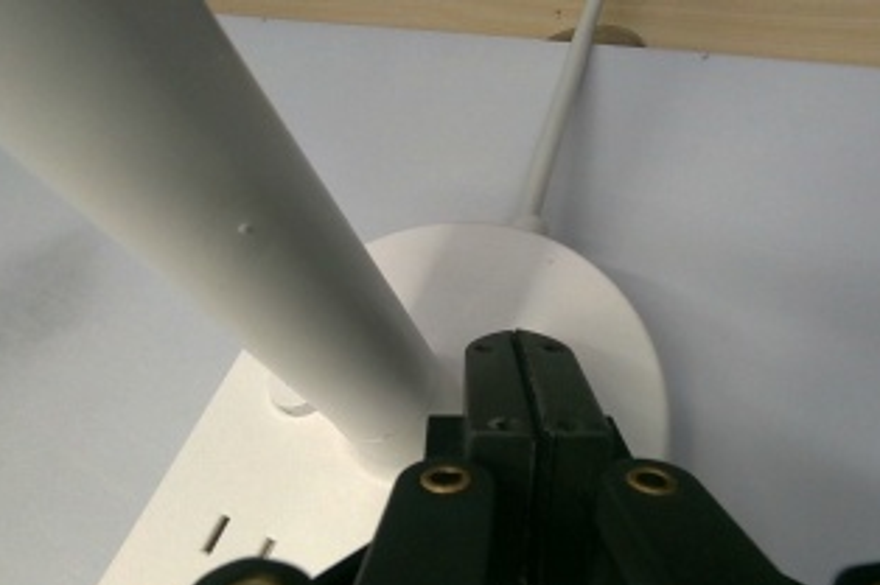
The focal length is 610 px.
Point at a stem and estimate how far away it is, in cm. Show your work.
Pixel: (222, 239)
Edges: (122, 240), (255, 82)
Apparent span = √((255 − 122)² + (240 − 82)²) = 207 px
True span ≈ 2.0 cm
Depth = focal length × true span ÷ apparent span = 610 × 2.0 ÷ 207 = 5.9 cm
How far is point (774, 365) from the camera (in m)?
0.14
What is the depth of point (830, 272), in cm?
14.4
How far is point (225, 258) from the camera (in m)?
0.06
